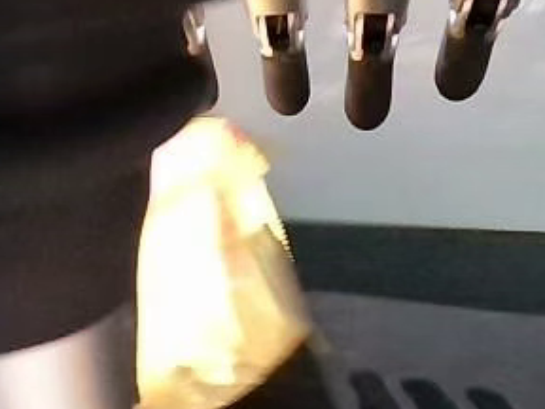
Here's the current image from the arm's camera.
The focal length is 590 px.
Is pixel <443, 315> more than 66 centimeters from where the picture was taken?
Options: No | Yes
No
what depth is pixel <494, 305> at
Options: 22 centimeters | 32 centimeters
32 centimeters
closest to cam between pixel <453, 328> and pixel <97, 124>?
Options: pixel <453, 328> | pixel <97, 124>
pixel <97, 124>
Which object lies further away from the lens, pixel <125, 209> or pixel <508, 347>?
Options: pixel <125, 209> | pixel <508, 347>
pixel <508, 347>
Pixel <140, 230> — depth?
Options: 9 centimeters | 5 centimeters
9 centimeters
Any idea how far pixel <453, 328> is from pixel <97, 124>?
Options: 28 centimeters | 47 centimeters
28 centimeters
